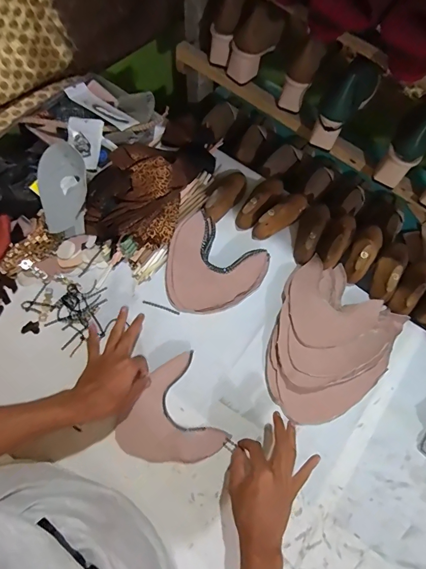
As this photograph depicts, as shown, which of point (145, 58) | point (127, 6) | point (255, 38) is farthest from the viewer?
point (145, 58)

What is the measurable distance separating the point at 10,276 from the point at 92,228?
0.172 meters

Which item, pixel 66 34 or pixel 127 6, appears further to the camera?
pixel 127 6

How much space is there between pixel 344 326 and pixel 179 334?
288 millimetres

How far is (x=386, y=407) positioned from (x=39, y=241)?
688 millimetres

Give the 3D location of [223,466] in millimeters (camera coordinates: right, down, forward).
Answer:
(16, 288, 578)

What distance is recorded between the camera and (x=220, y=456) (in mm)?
582

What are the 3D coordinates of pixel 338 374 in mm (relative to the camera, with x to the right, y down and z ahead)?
(205, 147, 598)

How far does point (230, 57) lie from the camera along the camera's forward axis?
70.5cm

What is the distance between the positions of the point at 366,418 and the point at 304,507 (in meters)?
0.174

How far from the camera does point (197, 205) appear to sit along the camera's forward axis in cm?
72.1

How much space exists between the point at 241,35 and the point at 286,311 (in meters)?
0.508

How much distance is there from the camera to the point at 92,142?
74.2 centimetres

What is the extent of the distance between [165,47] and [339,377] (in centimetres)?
98.6

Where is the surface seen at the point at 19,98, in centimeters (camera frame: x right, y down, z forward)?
(-38.9, -37.2, 73.5)

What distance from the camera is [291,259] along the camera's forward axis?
719 millimetres

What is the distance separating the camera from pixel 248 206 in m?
0.705

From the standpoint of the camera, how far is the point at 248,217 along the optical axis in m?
0.715

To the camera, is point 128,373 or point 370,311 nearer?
point 128,373

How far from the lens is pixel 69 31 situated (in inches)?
29.37

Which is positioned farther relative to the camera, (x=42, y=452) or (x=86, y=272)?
(x=86, y=272)

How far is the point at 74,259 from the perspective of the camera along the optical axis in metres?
0.688

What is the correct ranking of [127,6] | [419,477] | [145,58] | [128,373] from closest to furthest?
[128,373] → [419,477] → [127,6] → [145,58]
